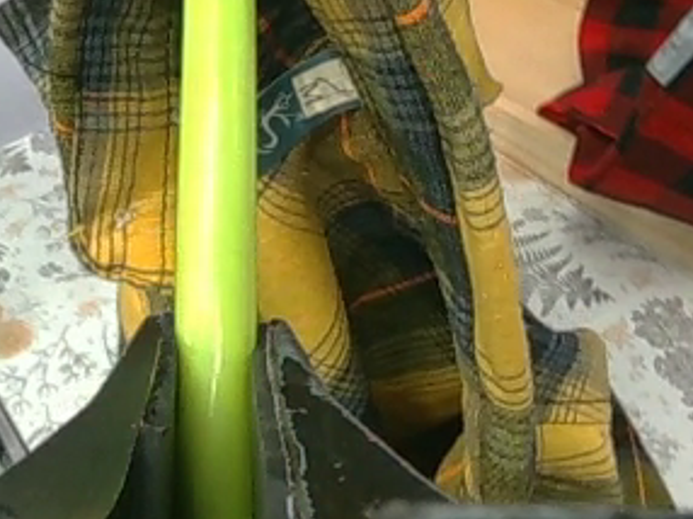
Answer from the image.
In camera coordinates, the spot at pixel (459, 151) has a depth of 17.5 cm.
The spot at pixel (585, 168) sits 69.6 cm from the camera.
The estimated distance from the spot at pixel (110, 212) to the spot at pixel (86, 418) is 8.7 cm.
